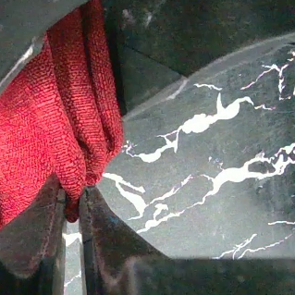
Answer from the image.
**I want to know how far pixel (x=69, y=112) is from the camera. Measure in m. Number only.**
0.13

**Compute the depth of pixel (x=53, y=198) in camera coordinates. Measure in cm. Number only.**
11

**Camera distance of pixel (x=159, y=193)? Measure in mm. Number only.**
199

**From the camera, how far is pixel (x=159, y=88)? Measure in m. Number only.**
0.13

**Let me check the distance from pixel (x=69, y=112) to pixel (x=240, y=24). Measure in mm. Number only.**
58

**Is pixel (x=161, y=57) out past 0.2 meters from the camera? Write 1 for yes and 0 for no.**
0

